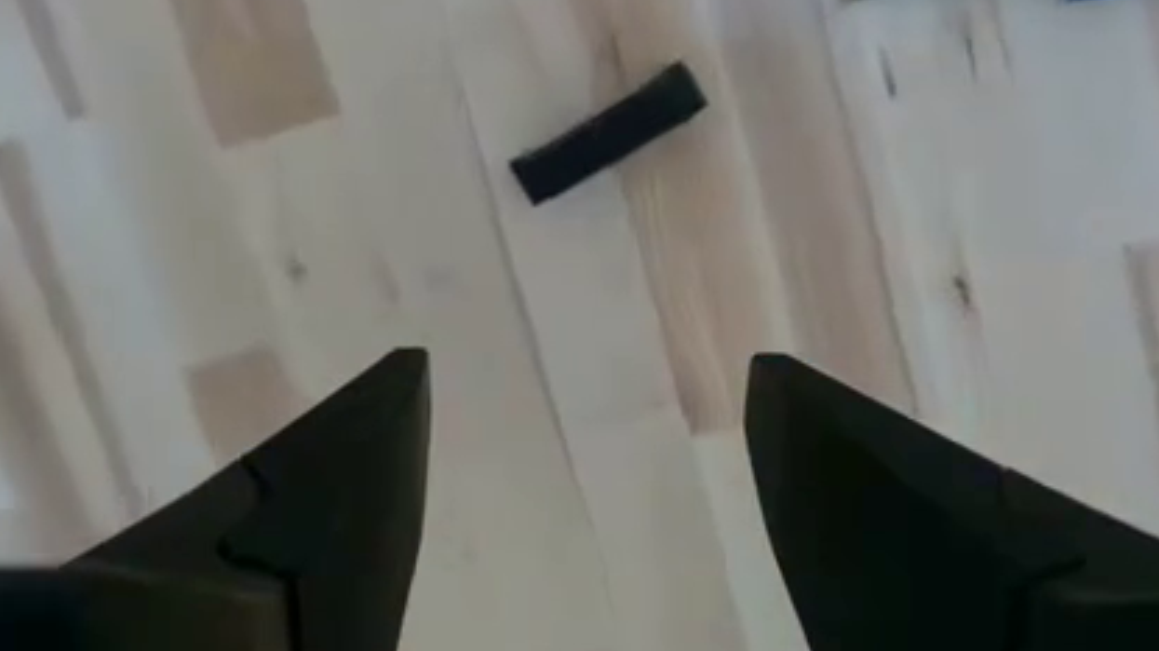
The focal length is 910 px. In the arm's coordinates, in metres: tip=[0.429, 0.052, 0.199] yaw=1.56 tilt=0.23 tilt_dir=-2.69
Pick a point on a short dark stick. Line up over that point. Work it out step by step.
Short dark stick: pixel (610, 135)
Spot straight below the gripper: (601, 196)
Offset right in the image: about 0.002 m
Offset up in the image: about 0.022 m
Image right, in the arm's axes = (cos(yaw), sin(yaw)) = (cos(1.56), sin(1.56)) = (0.011, 1.000)
Image up, in the arm's axes = (-sin(yaw), cos(yaw)) = (-1.000, 0.011)
Move = offset right * image right + offset up * image up = 0.002 * (0.011, 1.000) + 0.022 * (-1.000, 0.011) = (-0.022, 0.002) m
New position = tip + move = (0.429, 0.052) + (-0.022, 0.002) = (0.407, 0.054) m
Length of the move = sqrt((-0.022)^2 + 0.002^2) = 0.022 m
Lined up already (within 0.02 m)? 0.022 >= 0.02, so no
